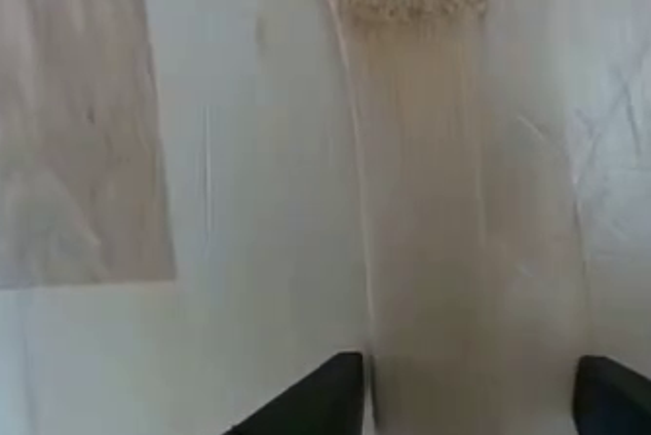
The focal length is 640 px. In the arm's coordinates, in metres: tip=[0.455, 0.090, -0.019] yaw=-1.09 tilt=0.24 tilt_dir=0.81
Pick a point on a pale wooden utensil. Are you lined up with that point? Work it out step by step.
Pale wooden utensil: pixel (453, 270)
Going straight down, the gripper lands at: (475, 379)
Gap right in the image ≈ -0.004 m
Gap up in the image ≈ 0.019 m
Image right, in the arm's axes = (cos(yaw), sin(yaw)) = (cos(-1.09), sin(-1.09)) = (0.462, -0.887)
Image up, in the arm's axes = (-sin(yaw), cos(yaw)) = (0.887, 0.462)
Move = gap right × image right + gap up × image up = -0.004 × (0.462, -0.887) + 0.019 × (0.887, 0.462) = (0.015, 0.012) m
Target = tip + move = (0.455, 0.090) + (0.015, 0.012) = (0.470, 0.102) m
Distance to move = √(0.015² + 0.012²) = 0.019 m
Lined up (within 0.02 m)? 0.019 < 0.02, so yes
